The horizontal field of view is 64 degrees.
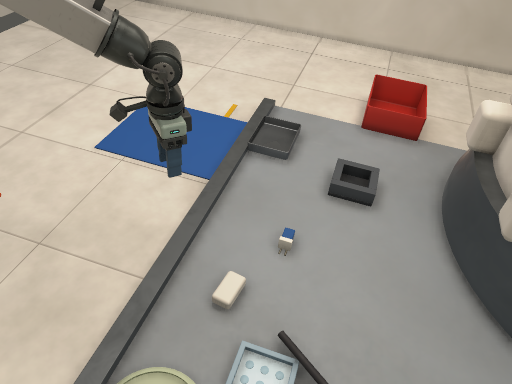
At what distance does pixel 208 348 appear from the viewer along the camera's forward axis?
2.928 feet

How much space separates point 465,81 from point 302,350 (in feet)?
5.768

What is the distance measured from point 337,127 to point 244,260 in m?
0.769

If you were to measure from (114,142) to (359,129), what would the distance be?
92.4 cm

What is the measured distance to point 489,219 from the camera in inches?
40.29

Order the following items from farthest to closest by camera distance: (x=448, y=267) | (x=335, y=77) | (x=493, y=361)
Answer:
(x=335, y=77), (x=448, y=267), (x=493, y=361)

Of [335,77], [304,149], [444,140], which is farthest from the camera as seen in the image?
[335,77]

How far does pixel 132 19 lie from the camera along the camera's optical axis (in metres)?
2.343

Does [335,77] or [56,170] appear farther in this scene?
[335,77]

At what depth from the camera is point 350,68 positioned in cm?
207.8

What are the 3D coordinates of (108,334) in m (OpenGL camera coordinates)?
(-0.314, -0.303, -0.872)

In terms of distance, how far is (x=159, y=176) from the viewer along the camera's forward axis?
1.338 metres

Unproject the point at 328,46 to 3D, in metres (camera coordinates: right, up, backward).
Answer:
(0.402, 0.806, -2.272)

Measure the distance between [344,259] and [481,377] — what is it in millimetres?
399

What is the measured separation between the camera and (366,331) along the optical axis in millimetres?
953

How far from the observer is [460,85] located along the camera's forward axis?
6.661 ft

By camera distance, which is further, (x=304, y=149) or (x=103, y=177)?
(x=304, y=149)

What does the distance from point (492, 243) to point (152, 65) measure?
2.917 feet

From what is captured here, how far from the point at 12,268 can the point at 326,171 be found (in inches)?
37.88

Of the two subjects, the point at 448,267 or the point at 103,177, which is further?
the point at 103,177

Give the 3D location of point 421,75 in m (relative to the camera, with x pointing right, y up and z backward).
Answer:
(0.840, 0.592, -2.082)

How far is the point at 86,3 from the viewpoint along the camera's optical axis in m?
0.629

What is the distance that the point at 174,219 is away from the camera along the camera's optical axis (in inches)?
47.21
